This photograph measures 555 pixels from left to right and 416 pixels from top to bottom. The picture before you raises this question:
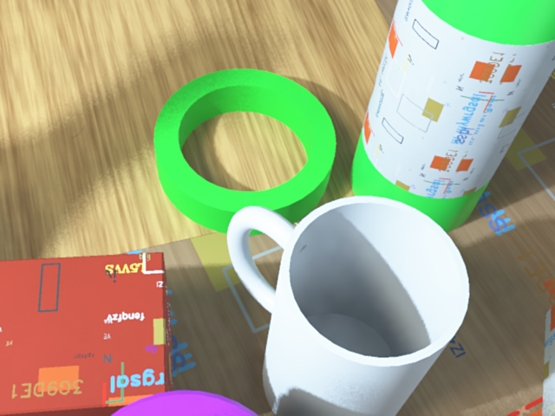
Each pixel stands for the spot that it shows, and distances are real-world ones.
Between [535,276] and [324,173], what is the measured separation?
5.15 inches

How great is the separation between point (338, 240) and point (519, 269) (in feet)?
0.478

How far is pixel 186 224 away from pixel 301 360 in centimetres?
14.8

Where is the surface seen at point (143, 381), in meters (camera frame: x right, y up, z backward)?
(-0.052, -0.067, -0.281)

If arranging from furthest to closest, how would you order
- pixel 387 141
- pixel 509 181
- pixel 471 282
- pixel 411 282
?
pixel 509 181 > pixel 471 282 > pixel 387 141 > pixel 411 282

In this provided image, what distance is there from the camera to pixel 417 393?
1.186 feet

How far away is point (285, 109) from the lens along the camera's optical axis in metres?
0.435

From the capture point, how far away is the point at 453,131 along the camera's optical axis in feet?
1.086

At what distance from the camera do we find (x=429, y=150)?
1.137 feet

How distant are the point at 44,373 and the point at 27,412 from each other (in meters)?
0.015

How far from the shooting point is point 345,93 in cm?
46.4

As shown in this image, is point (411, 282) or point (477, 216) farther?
point (477, 216)

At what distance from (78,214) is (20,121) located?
0.251 ft

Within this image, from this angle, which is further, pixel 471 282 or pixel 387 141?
pixel 471 282

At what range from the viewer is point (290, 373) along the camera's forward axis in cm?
29.6

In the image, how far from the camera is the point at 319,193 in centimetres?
40.8

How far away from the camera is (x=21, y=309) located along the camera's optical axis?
29.3 cm

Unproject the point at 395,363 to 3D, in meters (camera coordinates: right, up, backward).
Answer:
(0.041, -0.054, -0.252)

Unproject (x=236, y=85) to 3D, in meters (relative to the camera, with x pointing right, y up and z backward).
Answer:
(-0.024, 0.073, -0.429)

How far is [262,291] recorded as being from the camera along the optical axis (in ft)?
1.150

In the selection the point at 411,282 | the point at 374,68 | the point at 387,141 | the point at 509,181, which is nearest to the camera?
the point at 411,282

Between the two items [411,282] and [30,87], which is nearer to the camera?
[411,282]

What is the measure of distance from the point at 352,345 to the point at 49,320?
0.153 metres
